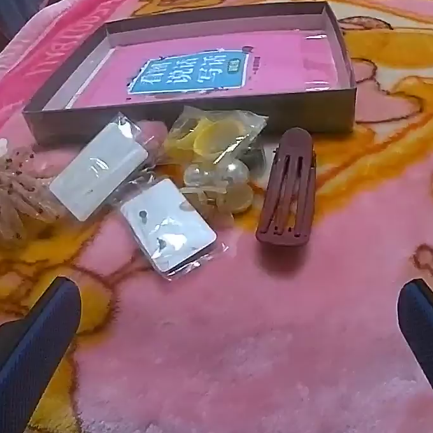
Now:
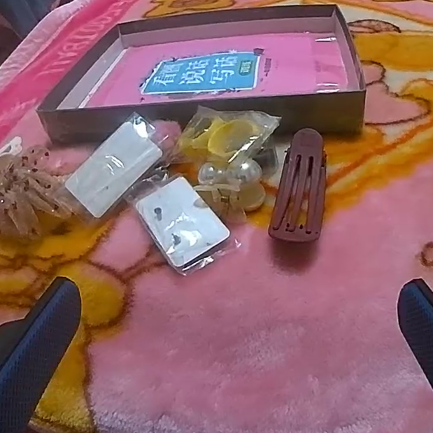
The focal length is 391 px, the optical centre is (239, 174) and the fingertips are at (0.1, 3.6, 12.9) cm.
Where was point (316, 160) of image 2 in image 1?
[306, 160]
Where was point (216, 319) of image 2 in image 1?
[202, 326]
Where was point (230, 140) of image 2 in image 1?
[216, 141]
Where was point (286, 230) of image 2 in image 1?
[274, 234]
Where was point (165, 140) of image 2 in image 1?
[151, 141]
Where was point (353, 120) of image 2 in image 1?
[343, 119]
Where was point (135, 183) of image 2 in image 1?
[120, 185]
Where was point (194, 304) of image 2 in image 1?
[180, 310]
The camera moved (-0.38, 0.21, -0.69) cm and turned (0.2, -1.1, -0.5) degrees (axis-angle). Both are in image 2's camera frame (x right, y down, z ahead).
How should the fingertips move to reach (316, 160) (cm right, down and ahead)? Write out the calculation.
Match in image 1: (306, 160)
Lens distortion: small
Corrected for the turn = (306, 160) rotated by (-0.2, 1.1, 0.5) degrees = (314, 162)
Parallax in x = 314 - 316 = -2 px, too small to triangulate
Depth ~ 27.8 cm
Right of the camera ~ 5.6 cm
Down from the camera ~ -1.1 cm
Offset = (right, down, depth) - fingertips = (5.6, -1.1, 27.8) - (0.1, 3.6, 12.9) = (5.5, -4.7, 14.9) cm
Is that point where the fingertips would close? no
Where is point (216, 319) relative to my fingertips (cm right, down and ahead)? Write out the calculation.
Match in image 1: (202, 326)
Lens distortion: too large to triangulate
Depth ~ 21.4 cm
Right of the camera ~ -1.3 cm
Down from the camera ~ 8.4 cm
Offset = (right, down, depth) - fingertips = (-1.3, 8.4, 21.4) - (0.1, 3.6, 12.9) = (-1.4, 4.8, 8.5) cm
Is that point where the fingertips would close? no
